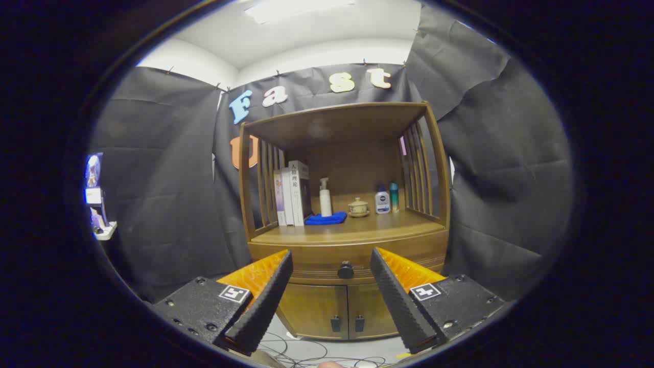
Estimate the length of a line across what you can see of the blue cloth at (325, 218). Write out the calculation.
Actual span: about 16.5 cm
Edge pixels: (306, 220), (346, 217)
Span in the image = sqrt((346 - 306)^2 + (220 - 217)^2) = 40 px
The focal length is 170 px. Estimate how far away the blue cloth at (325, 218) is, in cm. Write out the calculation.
Distance from the camera = focal length * actual span / span in the image = 170 * 16.5 / 40 = 70.1 cm
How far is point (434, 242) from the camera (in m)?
0.336
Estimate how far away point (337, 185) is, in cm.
86.1
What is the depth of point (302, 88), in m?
1.149
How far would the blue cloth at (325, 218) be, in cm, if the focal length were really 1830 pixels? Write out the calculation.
Distance from the camera = focal length * actual span / span in the image = 1830 * 16.5 / 40 = 754.9 cm
